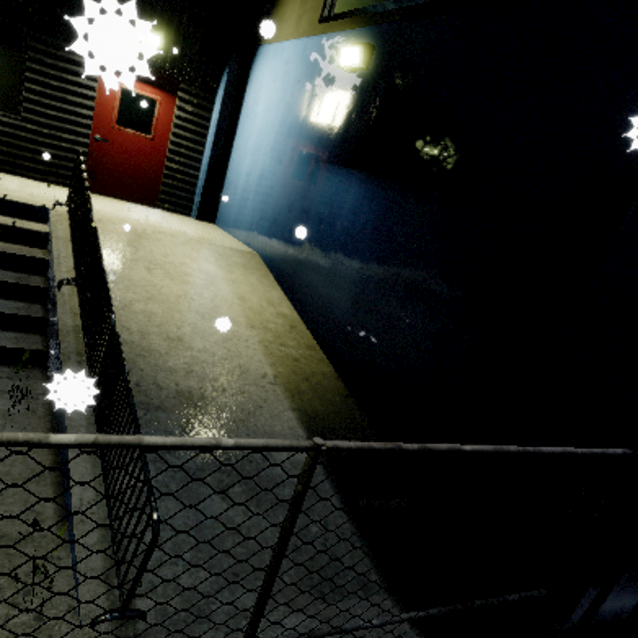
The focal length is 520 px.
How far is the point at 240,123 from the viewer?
11173mm

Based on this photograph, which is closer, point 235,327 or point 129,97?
point 235,327

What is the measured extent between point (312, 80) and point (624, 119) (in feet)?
18.0

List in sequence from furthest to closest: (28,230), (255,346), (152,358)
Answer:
1. (28,230)
2. (255,346)
3. (152,358)

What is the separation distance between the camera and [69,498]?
3.83 metres

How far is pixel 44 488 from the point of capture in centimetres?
411

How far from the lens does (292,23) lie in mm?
9675

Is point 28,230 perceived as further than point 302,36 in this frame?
No

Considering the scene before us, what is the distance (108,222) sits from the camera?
824 cm

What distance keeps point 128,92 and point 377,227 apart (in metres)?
6.52

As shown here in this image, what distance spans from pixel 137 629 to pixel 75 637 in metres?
0.38

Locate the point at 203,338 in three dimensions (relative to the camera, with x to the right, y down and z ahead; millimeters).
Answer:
(-1477, 267, 6477)

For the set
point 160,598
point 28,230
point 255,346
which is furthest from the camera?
point 28,230

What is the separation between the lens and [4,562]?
3.28 m

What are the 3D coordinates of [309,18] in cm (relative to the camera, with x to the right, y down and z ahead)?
(-22, -481, 918)

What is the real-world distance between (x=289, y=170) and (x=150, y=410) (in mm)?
5408

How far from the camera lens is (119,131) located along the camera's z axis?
10530mm

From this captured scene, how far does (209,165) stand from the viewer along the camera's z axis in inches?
445

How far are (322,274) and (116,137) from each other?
571 centimetres

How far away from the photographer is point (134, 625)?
3126 mm

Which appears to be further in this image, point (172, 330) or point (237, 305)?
point (237, 305)

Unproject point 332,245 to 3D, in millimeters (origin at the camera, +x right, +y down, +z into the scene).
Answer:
(149, -1003, 7659)

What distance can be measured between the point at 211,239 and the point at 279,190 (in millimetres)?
1538
